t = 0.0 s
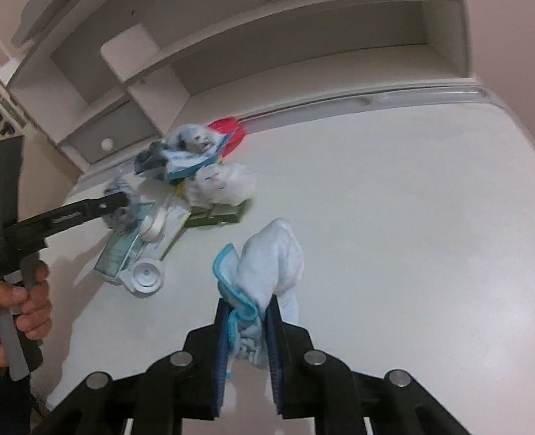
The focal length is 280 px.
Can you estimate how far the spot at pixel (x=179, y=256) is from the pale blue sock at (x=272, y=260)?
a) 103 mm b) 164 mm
b) 164 mm
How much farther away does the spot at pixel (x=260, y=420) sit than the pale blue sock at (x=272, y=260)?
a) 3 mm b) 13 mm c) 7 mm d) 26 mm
d) 26 mm
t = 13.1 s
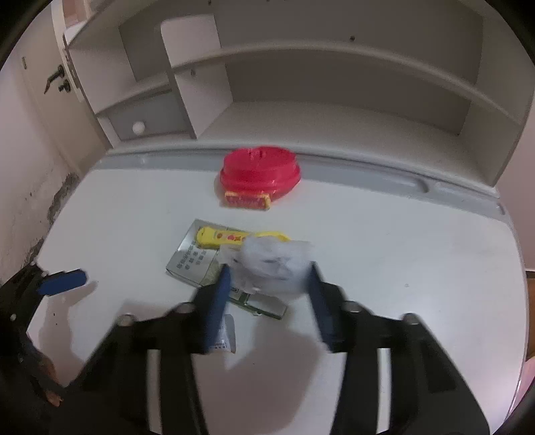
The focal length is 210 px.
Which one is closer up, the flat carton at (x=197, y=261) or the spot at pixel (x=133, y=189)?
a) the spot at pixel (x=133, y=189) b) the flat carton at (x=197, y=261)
b) the flat carton at (x=197, y=261)
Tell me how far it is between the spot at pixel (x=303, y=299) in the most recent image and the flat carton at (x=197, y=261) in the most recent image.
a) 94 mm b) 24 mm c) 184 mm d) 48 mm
a) 94 mm
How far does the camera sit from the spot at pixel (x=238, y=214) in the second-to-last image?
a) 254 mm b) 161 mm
a) 254 mm
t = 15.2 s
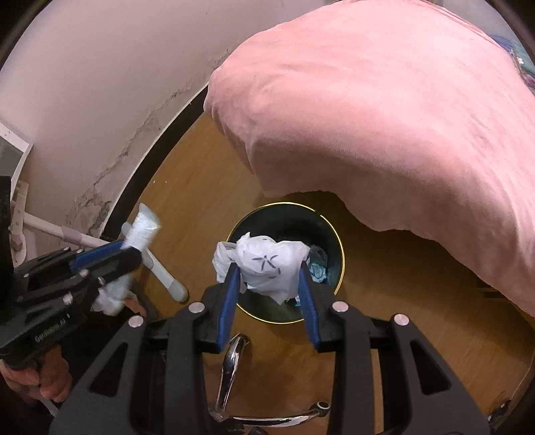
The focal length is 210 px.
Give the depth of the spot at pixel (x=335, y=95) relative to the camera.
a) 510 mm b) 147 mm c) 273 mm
c) 273 mm
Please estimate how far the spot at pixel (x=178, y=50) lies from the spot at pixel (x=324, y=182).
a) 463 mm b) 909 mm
b) 909 mm
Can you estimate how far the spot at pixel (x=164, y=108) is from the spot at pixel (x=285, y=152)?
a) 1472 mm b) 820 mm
b) 820 mm
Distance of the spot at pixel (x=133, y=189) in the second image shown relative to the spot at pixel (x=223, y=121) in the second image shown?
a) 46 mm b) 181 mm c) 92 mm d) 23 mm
b) 181 mm
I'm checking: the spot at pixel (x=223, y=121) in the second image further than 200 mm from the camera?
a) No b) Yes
b) Yes
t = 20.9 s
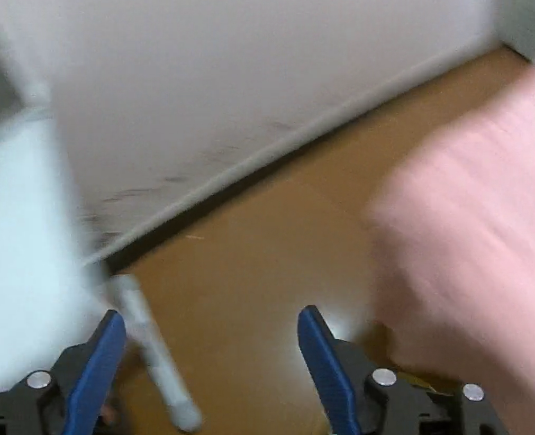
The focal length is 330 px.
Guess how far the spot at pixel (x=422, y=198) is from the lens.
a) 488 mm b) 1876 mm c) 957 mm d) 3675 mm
a) 488 mm
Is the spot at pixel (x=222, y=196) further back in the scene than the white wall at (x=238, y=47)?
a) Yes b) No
a) Yes
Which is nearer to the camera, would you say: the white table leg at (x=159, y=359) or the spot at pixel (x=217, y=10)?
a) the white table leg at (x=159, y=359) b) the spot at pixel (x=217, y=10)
b) the spot at pixel (x=217, y=10)
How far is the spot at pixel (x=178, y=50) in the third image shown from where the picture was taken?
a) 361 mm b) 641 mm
b) 641 mm
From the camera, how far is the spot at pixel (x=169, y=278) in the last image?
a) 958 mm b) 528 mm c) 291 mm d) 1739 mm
a) 958 mm
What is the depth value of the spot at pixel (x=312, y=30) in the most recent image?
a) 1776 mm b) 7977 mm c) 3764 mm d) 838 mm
d) 838 mm
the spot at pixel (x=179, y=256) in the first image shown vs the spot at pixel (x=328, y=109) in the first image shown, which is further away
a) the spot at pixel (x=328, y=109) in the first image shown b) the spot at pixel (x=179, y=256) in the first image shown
a) the spot at pixel (x=328, y=109) in the first image shown
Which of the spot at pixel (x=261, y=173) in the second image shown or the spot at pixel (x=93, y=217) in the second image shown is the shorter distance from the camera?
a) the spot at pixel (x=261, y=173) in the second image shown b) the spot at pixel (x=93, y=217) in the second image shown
a) the spot at pixel (x=261, y=173) in the second image shown
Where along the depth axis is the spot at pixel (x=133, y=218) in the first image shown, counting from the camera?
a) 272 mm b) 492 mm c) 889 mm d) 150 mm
a) 272 mm
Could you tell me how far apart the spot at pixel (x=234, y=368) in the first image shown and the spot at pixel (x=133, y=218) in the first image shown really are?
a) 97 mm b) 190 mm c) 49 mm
b) 190 mm
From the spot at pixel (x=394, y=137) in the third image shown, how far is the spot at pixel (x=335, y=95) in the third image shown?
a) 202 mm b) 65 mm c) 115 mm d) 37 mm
c) 115 mm
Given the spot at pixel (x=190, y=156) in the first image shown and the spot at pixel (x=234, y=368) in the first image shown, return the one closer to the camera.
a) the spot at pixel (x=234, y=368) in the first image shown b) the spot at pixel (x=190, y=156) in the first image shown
a) the spot at pixel (x=234, y=368) in the first image shown
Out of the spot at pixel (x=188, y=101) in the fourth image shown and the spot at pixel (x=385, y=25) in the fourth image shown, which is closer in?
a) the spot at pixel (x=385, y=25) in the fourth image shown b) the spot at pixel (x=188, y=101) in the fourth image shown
b) the spot at pixel (x=188, y=101) in the fourth image shown
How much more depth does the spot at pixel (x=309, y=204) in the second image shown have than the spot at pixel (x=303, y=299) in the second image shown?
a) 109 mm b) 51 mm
b) 51 mm
